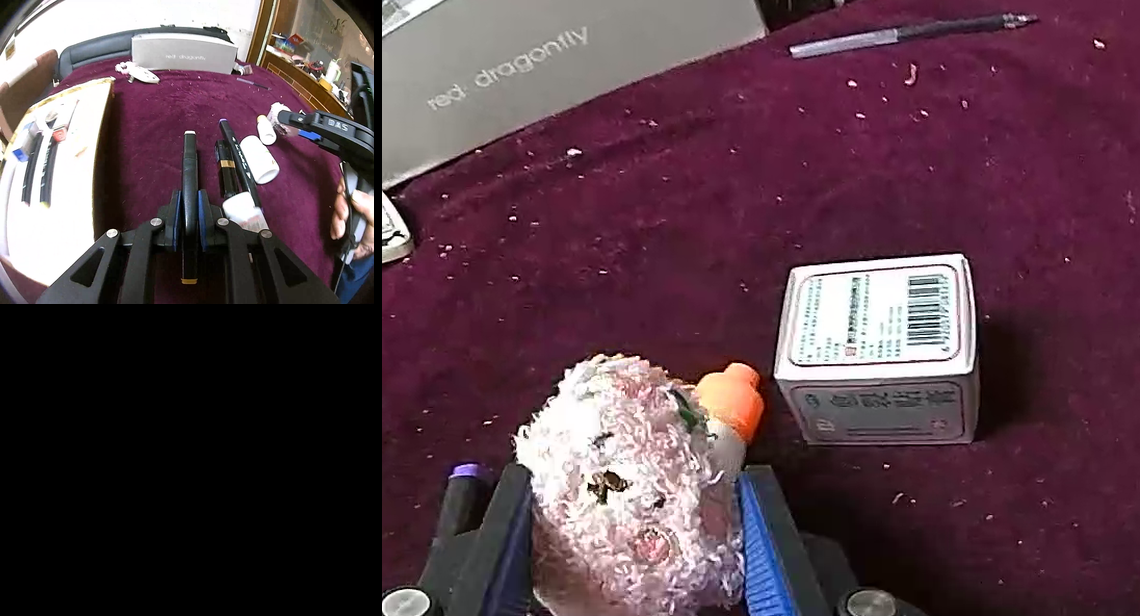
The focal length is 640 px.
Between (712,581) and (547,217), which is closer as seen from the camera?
(712,581)

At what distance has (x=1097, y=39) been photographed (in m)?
0.246

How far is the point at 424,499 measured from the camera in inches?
7.76

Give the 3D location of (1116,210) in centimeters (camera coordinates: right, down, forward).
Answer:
(11.9, -3.2, 18.8)

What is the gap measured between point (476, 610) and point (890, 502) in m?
0.108

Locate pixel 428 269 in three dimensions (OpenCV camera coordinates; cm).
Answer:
(-16.7, -2.0, 29.5)

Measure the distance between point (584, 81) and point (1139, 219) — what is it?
286 mm

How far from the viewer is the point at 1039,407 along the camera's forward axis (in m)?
0.156

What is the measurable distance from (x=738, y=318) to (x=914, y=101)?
0.409 feet

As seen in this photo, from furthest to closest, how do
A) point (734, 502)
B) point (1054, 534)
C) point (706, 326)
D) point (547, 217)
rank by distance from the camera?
1. point (547, 217)
2. point (706, 326)
3. point (1054, 534)
4. point (734, 502)

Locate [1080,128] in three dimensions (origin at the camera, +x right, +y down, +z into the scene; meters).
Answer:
(0.123, -0.066, 0.216)

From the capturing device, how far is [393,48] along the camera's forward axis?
0.301 meters

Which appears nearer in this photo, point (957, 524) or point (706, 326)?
point (957, 524)

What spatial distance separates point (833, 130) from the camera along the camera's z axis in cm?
25.9

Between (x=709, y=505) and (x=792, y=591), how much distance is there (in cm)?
2.8

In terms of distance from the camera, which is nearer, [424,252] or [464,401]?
[464,401]

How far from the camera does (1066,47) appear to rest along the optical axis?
0.249 meters

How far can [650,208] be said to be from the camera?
264 mm

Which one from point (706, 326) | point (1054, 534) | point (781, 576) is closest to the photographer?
point (781, 576)

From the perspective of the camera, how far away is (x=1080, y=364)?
0.160m

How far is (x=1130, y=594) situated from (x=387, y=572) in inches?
8.75

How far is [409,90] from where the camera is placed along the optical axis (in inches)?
12.65

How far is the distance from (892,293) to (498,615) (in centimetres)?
11.1
